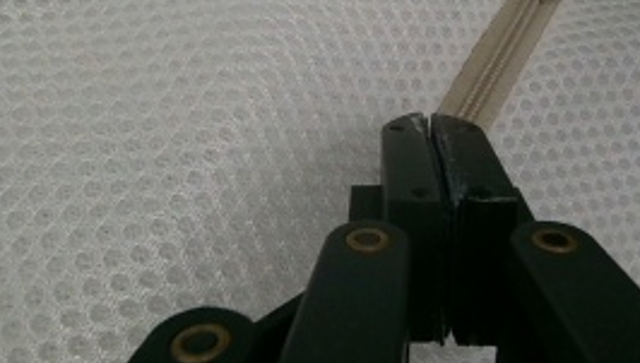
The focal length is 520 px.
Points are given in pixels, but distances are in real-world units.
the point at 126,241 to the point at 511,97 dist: 3.7 inches
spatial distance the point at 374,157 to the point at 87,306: 2.6 inches
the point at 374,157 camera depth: 4.8 inches
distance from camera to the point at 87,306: 4.3 inches
